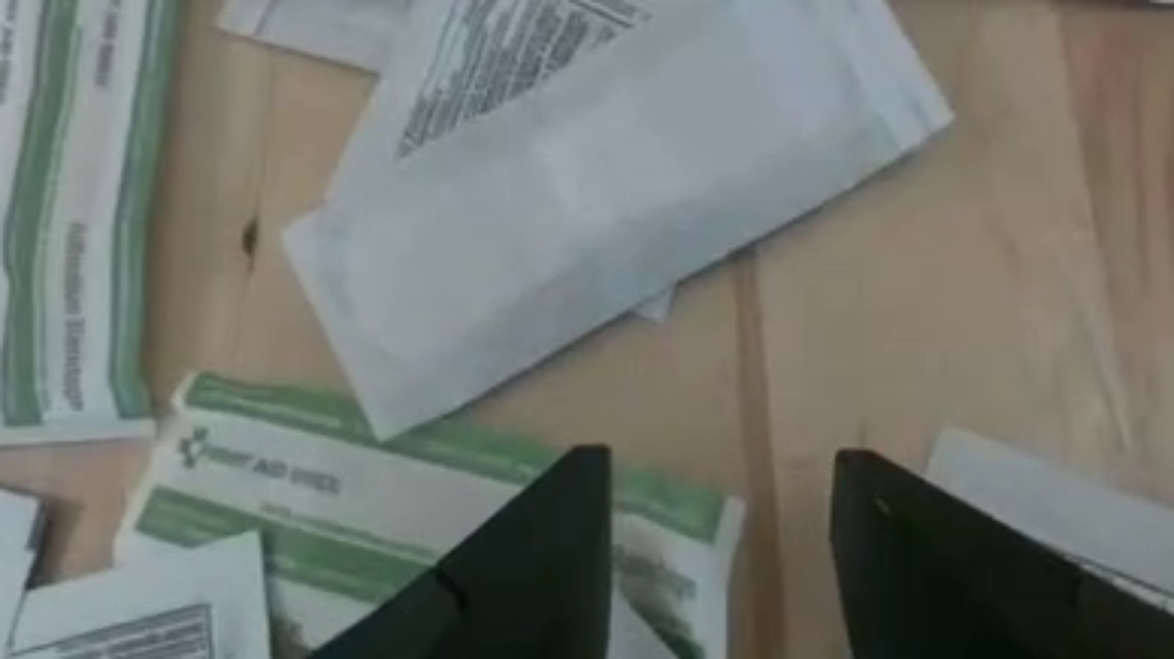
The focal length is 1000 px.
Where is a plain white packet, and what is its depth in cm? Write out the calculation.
Pixel: (760, 101)
Edges: (335, 347), (890, 18)
Size in the image = sqrt((890 - 335)^2 + (347 - 18)^2) = 645 px
True size: about 8.6 cm
Distance from the camera = focal length * true size / size in the image = 1000 * 8.6 / 645 = 13.3 cm
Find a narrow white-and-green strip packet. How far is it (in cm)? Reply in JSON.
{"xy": [276, 467], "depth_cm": 13.4}
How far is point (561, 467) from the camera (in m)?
0.101
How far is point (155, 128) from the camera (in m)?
0.152
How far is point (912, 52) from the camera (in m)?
0.129
